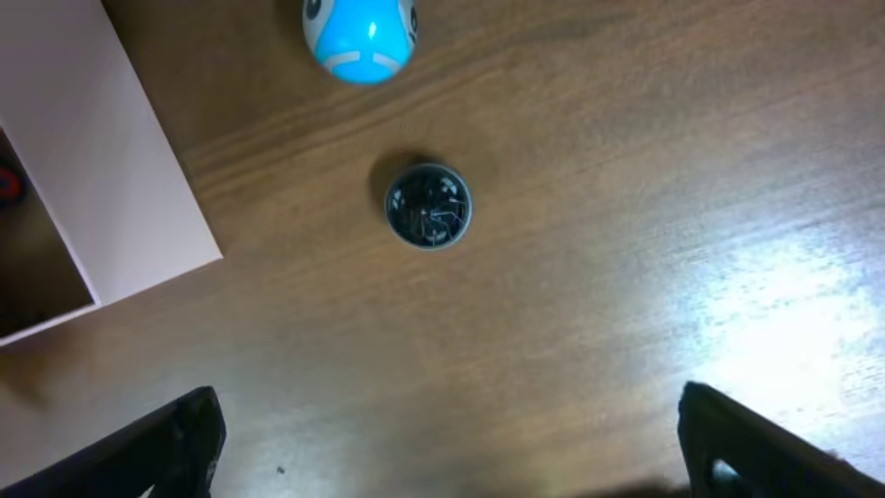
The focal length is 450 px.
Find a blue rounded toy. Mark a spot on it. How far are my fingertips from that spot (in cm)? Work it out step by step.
Where the fingertips would meet: pixel (437, 412), depth ≈ 9.5 cm
Blue rounded toy: pixel (361, 32), depth ≈ 21.9 cm
Forward = object depth - fingertip depth = 21.9 - 9.5 = 12.4 cm
Right of the fingertips ≈ -3.7 cm
Down from the fingertips ≈ -14.0 cm
Total distance = √(forward² + right² + down²) = √(12.4² + (-3.7)² + (-14.0)²) = 19.1 cm
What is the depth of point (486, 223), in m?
0.290
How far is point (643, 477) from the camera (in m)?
0.316
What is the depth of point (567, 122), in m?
0.269
